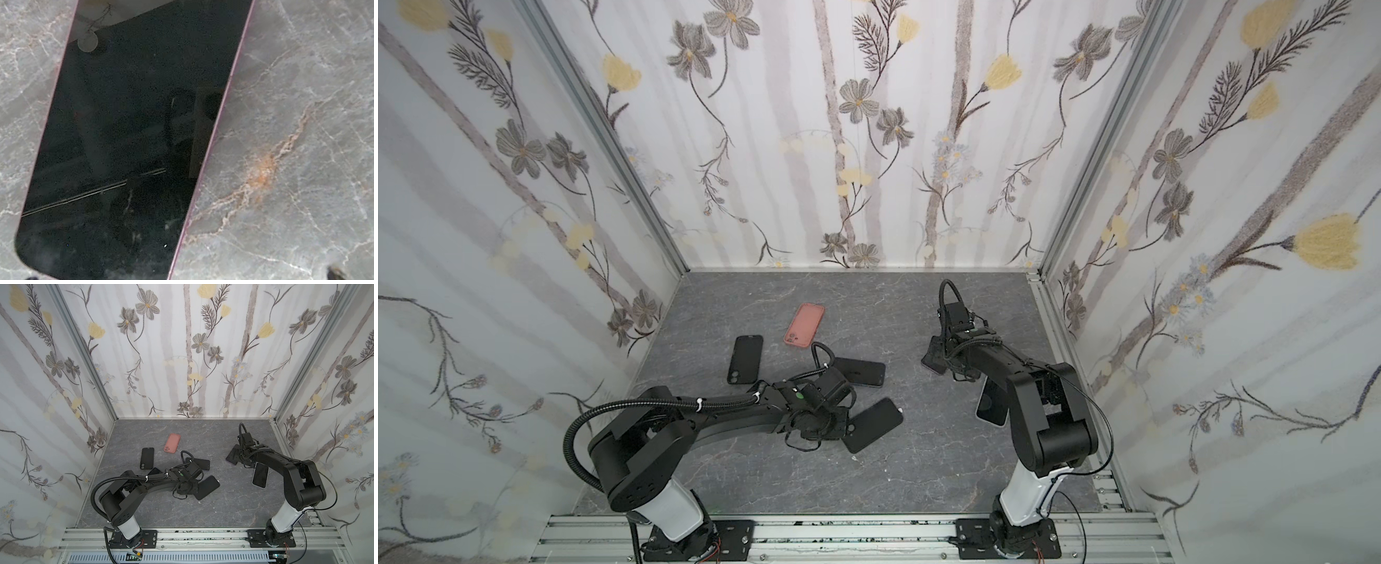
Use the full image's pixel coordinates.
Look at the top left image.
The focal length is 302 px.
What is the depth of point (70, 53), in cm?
12.8
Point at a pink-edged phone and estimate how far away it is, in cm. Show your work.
Pixel: (140, 117)
Endpoints: (53, 94), (212, 137)
Apparent span = √((212 − 53)² + (137 − 94)²) = 165 px
True span ≈ 7.1 cm
Distance from the camera = focal length × true span / apparent span = 302 × 7.1 / 165 = 13.0 cm
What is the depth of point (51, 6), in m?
0.138
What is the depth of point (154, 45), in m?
0.125
